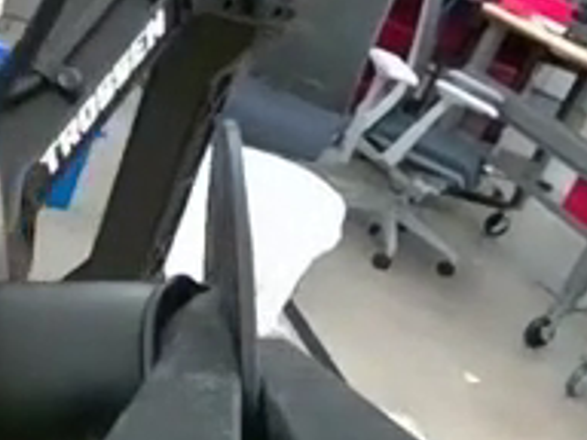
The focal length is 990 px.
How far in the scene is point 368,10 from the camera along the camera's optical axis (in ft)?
10.207

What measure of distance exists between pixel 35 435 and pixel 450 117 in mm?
4029

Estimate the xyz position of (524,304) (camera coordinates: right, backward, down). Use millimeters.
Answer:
(894, -4103, 332)

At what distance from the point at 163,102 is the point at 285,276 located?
58.41 inches

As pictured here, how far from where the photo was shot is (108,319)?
0.395 feet

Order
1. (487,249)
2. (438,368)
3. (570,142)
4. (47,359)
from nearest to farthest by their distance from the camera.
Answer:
(47,359) < (438,368) < (570,142) < (487,249)

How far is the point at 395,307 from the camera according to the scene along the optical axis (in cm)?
350.5

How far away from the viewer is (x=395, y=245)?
4048 mm

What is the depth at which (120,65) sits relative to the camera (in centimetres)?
41.0

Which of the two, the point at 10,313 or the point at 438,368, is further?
the point at 438,368

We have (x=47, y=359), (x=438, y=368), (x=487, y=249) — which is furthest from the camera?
(x=487, y=249)

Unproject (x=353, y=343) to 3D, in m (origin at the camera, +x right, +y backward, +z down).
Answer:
(0.170, -3.107, 0.380)

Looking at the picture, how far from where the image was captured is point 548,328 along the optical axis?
12.326 feet

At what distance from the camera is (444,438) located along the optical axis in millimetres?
2813

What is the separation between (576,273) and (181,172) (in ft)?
11.026

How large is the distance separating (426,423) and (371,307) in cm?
64.2

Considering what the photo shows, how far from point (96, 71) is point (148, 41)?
32mm

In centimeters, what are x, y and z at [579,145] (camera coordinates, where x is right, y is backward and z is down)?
(102.9, -381.4, -27.7)

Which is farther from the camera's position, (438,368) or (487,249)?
(487,249)

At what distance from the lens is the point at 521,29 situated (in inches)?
159.71

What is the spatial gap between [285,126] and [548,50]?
1.618 meters

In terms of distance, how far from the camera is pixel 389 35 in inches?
156.48
